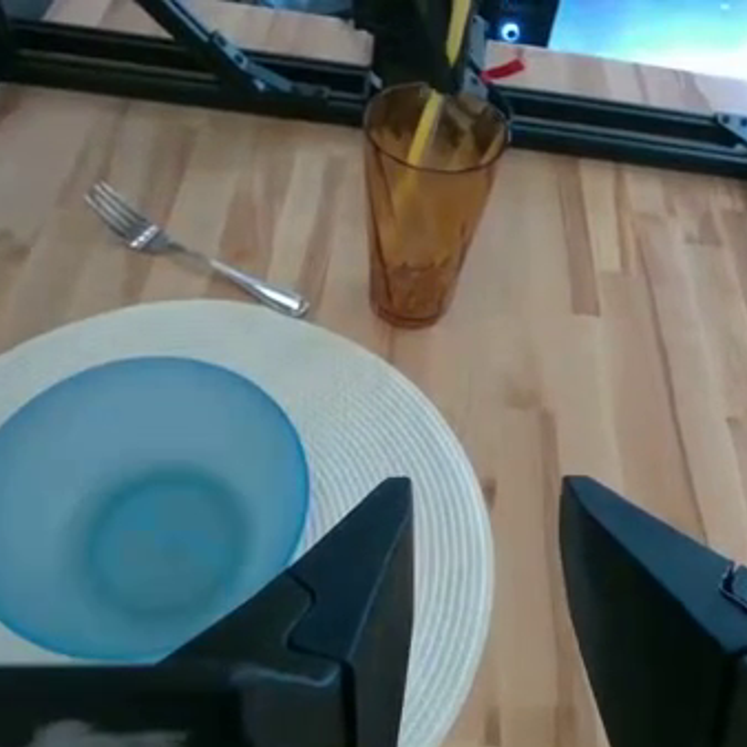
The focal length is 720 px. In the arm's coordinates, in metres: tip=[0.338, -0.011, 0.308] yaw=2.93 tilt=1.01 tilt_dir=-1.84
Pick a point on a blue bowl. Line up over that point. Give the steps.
Blue bowl: pixel (135, 500)
Going straight down, the gripper lands: below the picture
Gap right in the picture ≈ -0.166 m
Gap up in the picture ≈ 0.159 m
Picture right, in the arm's axes = (cos(yaw), sin(yaw)) = (cos(2.93), sin(2.93)) = (-0.978, 0.210)
Picture up, in the arm's axes = (-sin(yaw), cos(yaw)) = (-0.210, -0.978)
Move = gap right × picture right + gap up × picture up = -0.166 × (-0.978, 0.210) + 0.159 × (-0.210, -0.978) = (0.129, -0.190) m
Goal = tip + move = (0.338, -0.011) + (0.129, -0.190) = (0.467, -0.201) m
Distance to move = √(0.129² + (-0.190)²) = 0.230 m
Lined up before moving (within 0.02 m)? 0.230 ≥ 0.02, so no
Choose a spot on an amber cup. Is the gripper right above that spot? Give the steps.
Amber cup: pixel (429, 180)
Going straight down, the gripper lands: below the picture
Gap right in the picture ≈ 0.001 m
Gap up in the picture ≈ 0.297 m
Picture right, in the arm's axes = (cos(yaw), sin(yaw)) = (cos(2.93), sin(2.93)) = (-0.978, 0.210)
Picture up, in the arm's axes = (-sin(yaw), cos(yaw)) = (-0.210, -0.978)
Move = gap right × picture right + gap up × picture up = 0.001 × (-0.978, 0.210) + 0.297 × (-0.210, -0.978) = (-0.063, -0.290) m
Goal = tip + move = (0.338, -0.011) + (-0.063, -0.290) = (0.275, -0.301) m
Distance to move = √((-0.063)² + (-0.290)²) = 0.297 m
Lined up (within 0.02 m)? 0.297 ≥ 0.02, so no
